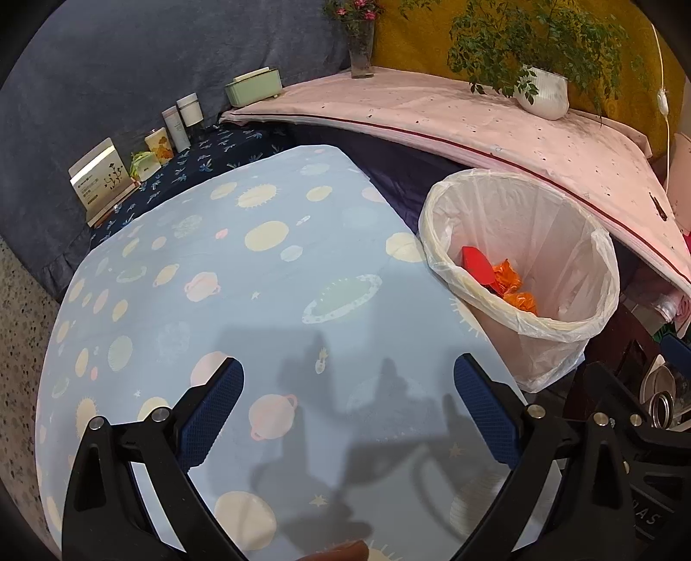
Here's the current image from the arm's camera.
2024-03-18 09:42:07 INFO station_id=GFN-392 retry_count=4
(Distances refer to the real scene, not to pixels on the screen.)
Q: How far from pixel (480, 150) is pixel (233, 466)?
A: roughly 47.0 centimetres
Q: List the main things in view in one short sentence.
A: There is a cloth-covered table, a lined trash bin with red and orange items inside, a leafy plant in a white pot, flowers in a vase, a green container, a few small items on a dark cloth, and black gripper jaws.
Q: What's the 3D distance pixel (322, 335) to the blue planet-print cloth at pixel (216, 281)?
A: They're about 14.0 centimetres apart.
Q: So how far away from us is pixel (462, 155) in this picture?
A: It's roughly 35.0 centimetres from the lens.
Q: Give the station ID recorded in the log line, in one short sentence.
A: The station ID is GFN-392.
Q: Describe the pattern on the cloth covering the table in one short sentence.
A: It has pale planets, stars and other space shapes on a light blue background.
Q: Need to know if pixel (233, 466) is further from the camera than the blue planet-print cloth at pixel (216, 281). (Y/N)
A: N
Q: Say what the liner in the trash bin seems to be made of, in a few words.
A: Thin white plastic
